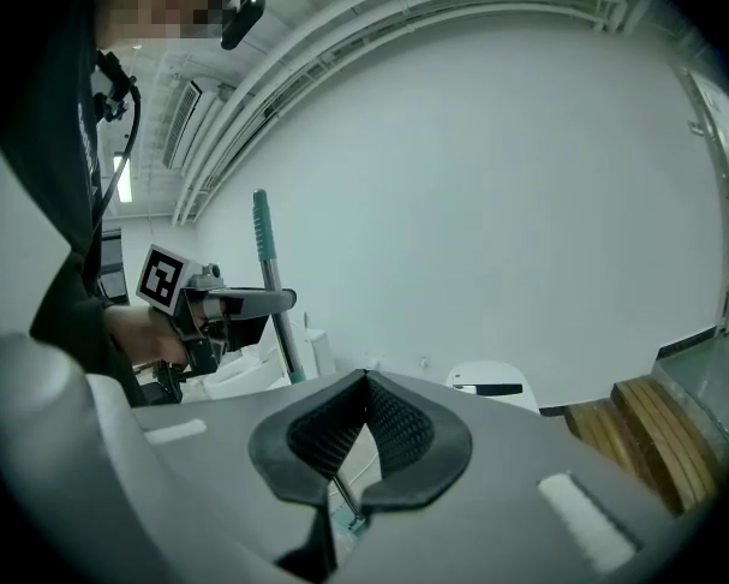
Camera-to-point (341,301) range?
Roughly 122.7 cm.
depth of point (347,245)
Roughly 110.5 cm.
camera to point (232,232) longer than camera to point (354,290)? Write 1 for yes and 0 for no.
1
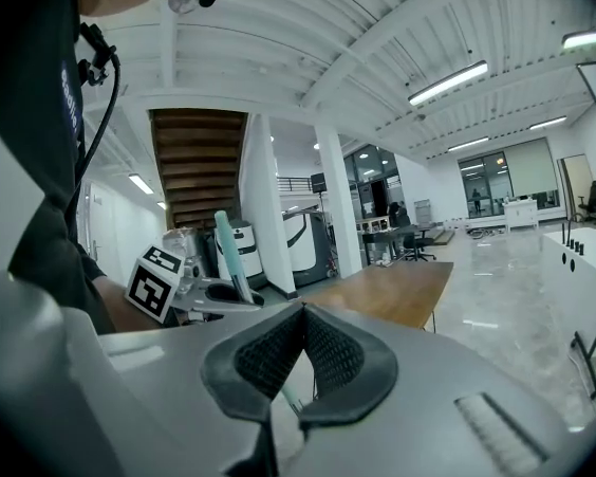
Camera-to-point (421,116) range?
Roughly 160.5 cm.
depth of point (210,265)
Roughly 242.6 cm.
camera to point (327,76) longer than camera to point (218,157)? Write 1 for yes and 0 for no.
0
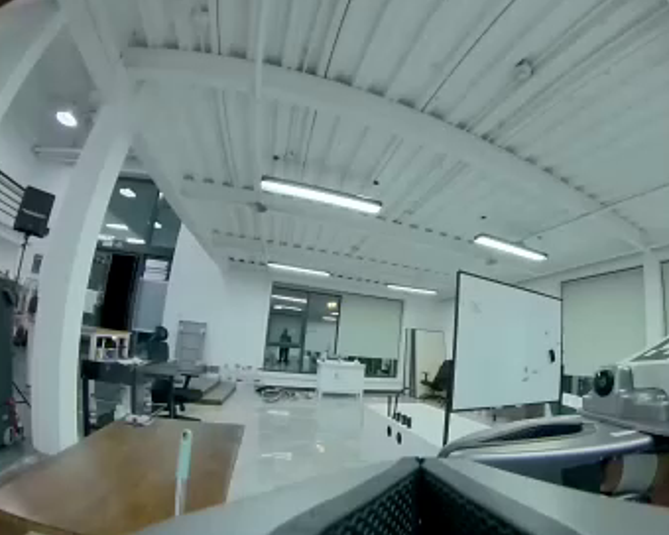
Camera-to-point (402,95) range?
Roughly 193.4 cm.
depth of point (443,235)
Roughly 391.4 cm.
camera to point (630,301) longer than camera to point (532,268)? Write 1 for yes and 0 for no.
0
